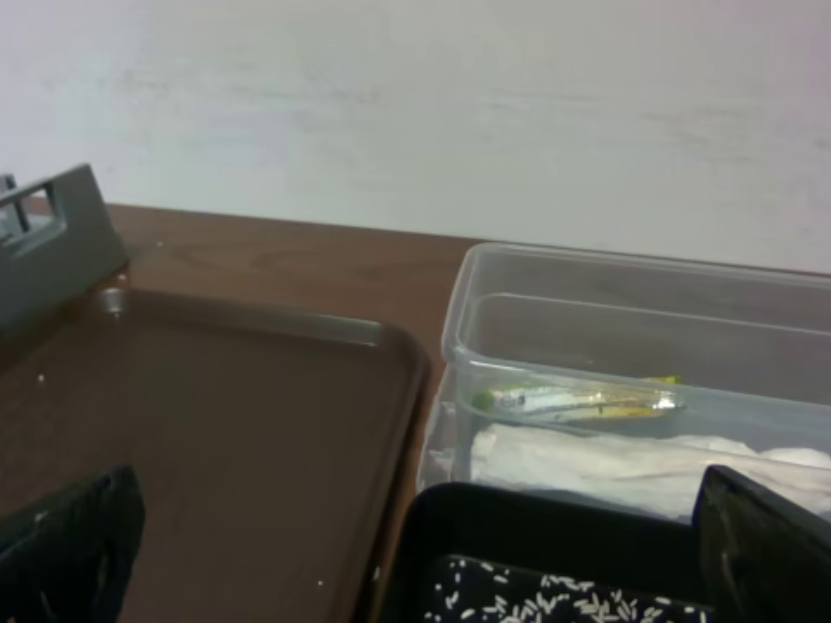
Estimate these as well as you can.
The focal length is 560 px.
Lining my fingers up with the tub at (693, 329) takes a sideways move of 17.2 cm to the right.
The camera sees the tub at (693, 329) at a depth of 34.4 cm.
